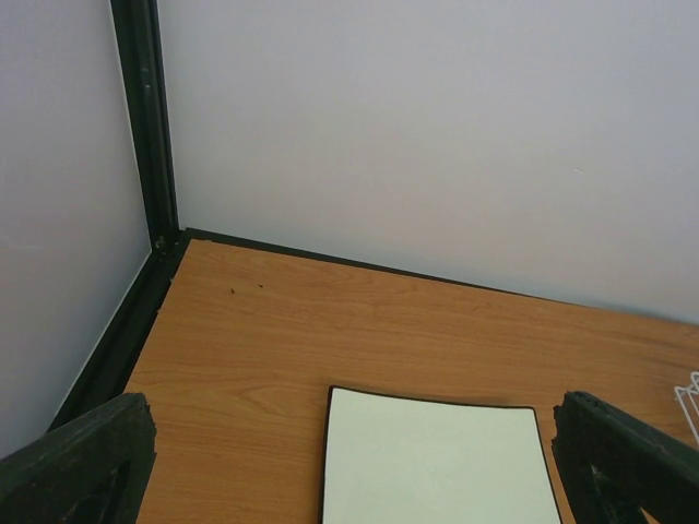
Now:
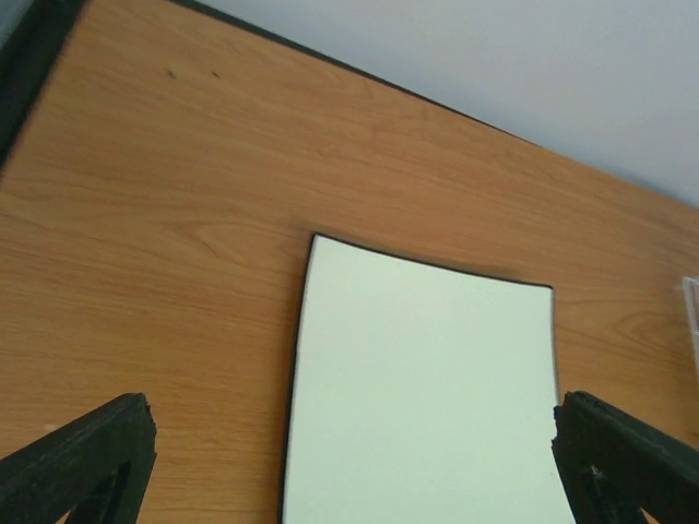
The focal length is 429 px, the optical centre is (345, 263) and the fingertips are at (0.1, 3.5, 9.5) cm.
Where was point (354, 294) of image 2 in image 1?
[367, 430]
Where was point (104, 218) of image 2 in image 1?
[191, 392]
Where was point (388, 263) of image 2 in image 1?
[392, 403]
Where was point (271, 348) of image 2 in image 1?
[306, 477]
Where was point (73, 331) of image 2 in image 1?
[171, 472]
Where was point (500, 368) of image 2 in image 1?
[499, 482]
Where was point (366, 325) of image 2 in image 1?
[378, 454]
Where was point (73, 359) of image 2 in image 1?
[171, 492]
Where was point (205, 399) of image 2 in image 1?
[260, 518]
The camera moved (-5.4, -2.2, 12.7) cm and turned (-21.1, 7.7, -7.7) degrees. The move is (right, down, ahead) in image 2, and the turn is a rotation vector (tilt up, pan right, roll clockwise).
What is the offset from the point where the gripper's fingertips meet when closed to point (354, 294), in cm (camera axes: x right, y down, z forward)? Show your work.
Same point in image 1: (367, 430)
Lens distortion: small
With the camera's turn undone = (367, 430) rotated by (21.1, -7.7, 7.7) degrees = (298, 262)
Disparity in x = 298 - 354 = -56 px
Pixels from centre = 298 - 345 = -47 px
Depth = (focal length × move right - pixels from centre × move ahead) / disparity = (429 × (-5.4) - (-47) × 12.7) / (-56) = (-2316.6 - (-596.9)) / (-56) = -1719.7 / (-56) = 30.7 cm
Right of the camera = (x - centre x) × depth / focal length = (354 - 345) × 30.7 / 429 = 0.6 cm
Down from the camera = (y - centre y) × depth / focal length = (294 - 263) × 30.7 / 429 = 2.2 cm
Offset = (right, down, depth) - fingertips = (0.6, 2.2, 30.7) - (0.1, 3.5, 9.5) = (0.5, -1.3, 21.2) cm
Would the fingertips close on that exact spot? no
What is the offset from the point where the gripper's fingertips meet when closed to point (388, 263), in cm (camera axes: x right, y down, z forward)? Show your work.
Same point in image 1: (392, 403)
Lens distortion: small
With the camera's turn undone = (392, 403) rotated by (21.1, -7.7, 7.7) degrees = (325, 241)
Disparity in x = 325 - 388 = -63 px
Pixels from centre = 325 - 345 = -20 px
Depth = (focal length × move right - pixels from centre × move ahead) / disparity = (429 × (-5.4) - (-20) × 12.7) / (-63) = (-2316.6 - (-254)) / (-63) = -2062.6 / (-63) = 32.7 cm
Right of the camera = (x - centre x) × depth / focal length = (388 - 345) × 32.7 / 429 = 3.3 cm
Down from the camera = (y - centre y) × depth / focal length = (263 - 263) × 32.7 / 429 = 0.0 cm
Offset = (right, down, depth) - fingertips = (3.3, 0.0, 32.7) - (0.1, 3.5, 9.5) = (3.2, -3.5, 23.2) cm
Would the fingertips close on that exact spot? no
